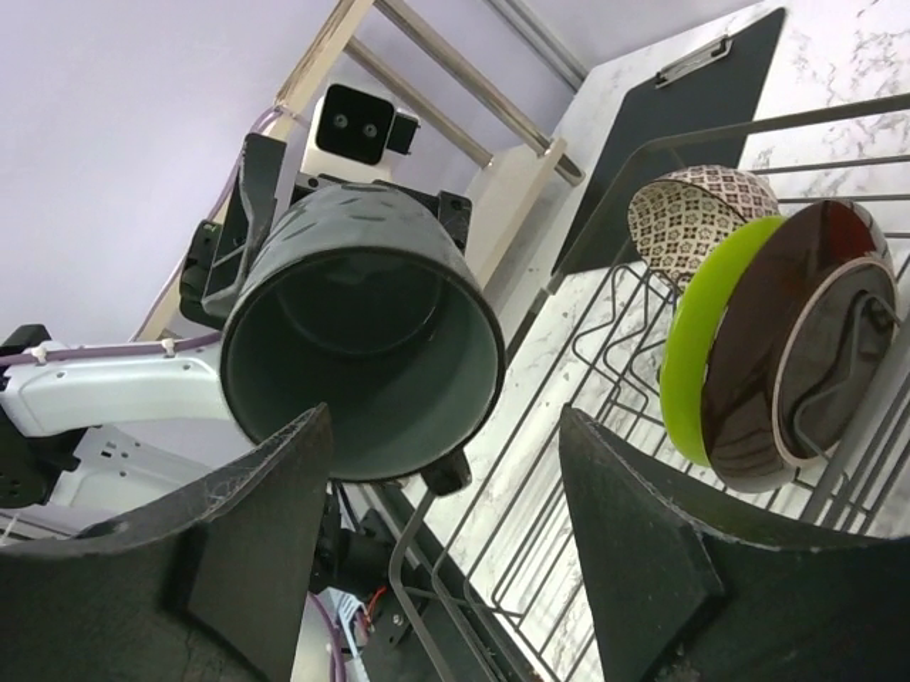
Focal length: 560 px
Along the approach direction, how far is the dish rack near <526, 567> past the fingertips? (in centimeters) 8.0
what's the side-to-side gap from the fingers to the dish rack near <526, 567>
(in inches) 2.6 right
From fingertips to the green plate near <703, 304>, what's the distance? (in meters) 0.185
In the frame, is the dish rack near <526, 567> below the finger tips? yes
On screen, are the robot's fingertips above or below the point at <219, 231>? below
